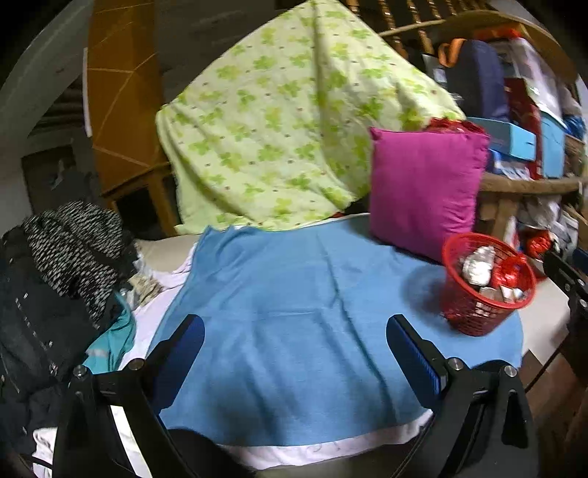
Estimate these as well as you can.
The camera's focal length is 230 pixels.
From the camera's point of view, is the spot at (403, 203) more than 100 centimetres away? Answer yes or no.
no
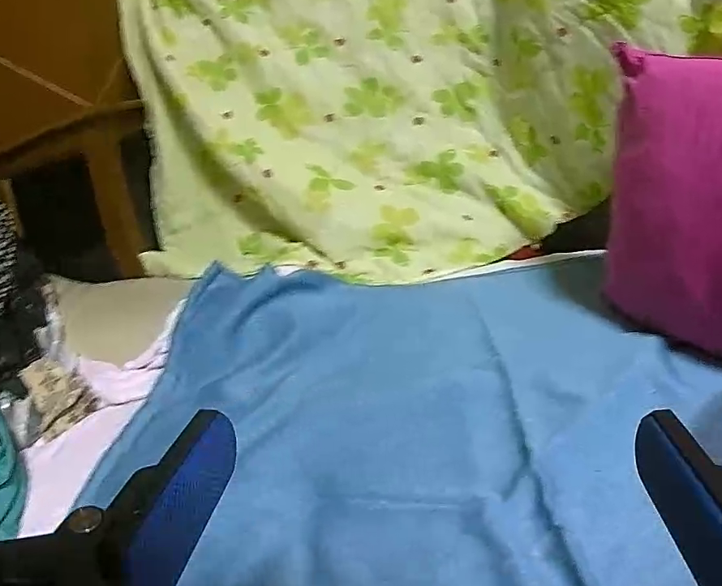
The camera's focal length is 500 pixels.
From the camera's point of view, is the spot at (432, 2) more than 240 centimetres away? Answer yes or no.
no
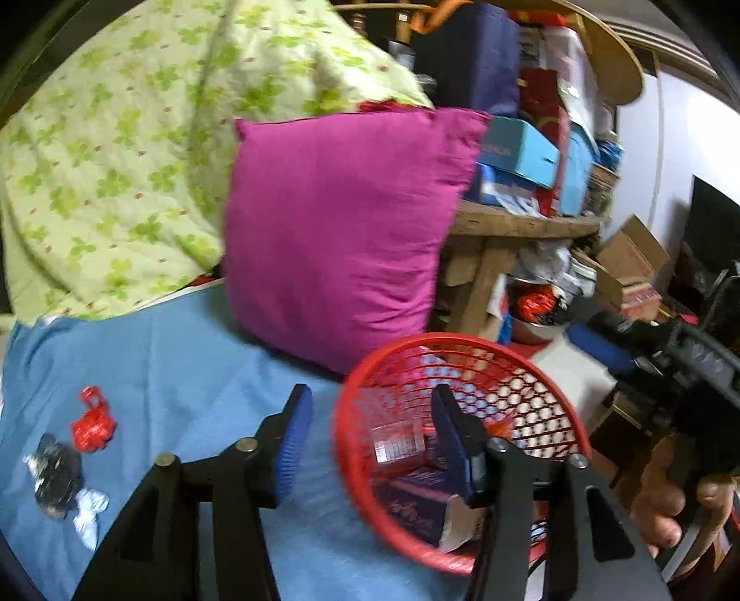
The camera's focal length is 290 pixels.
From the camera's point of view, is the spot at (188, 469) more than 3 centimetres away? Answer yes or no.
yes
